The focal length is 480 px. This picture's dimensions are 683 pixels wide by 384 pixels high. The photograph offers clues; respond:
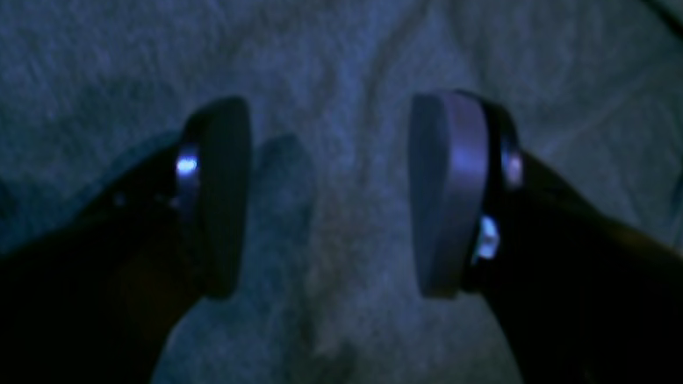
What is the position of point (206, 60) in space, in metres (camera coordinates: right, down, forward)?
(-0.045, -0.044, 0.155)

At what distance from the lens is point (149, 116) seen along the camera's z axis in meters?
0.147

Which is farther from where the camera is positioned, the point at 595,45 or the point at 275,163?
the point at 595,45

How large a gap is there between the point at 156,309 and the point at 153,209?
1.8cm

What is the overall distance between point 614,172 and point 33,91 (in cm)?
25.7

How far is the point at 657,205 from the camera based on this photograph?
26.6 centimetres

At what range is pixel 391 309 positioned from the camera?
0.181m

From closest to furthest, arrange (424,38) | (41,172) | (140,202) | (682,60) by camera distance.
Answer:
(140,202) → (41,172) → (424,38) → (682,60)

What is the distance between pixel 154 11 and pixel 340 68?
6.7 centimetres

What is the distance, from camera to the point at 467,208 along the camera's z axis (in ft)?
0.283

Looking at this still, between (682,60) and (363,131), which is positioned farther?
(682,60)

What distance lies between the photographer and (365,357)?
17.7 cm

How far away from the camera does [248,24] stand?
16.1cm

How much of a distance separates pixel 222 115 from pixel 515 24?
0.174 metres

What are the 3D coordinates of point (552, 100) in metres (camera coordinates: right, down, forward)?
(0.102, -0.045, 0.229)

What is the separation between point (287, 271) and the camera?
165 millimetres

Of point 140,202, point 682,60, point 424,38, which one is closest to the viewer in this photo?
point 140,202

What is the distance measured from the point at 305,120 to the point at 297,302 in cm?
6.3

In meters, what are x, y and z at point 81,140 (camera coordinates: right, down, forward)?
(-0.076, -0.015, 0.138)

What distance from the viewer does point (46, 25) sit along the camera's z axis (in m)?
0.134

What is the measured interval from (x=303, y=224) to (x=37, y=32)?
0.328ft

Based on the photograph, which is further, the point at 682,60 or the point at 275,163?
the point at 682,60

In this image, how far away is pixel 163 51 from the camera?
0.487ft
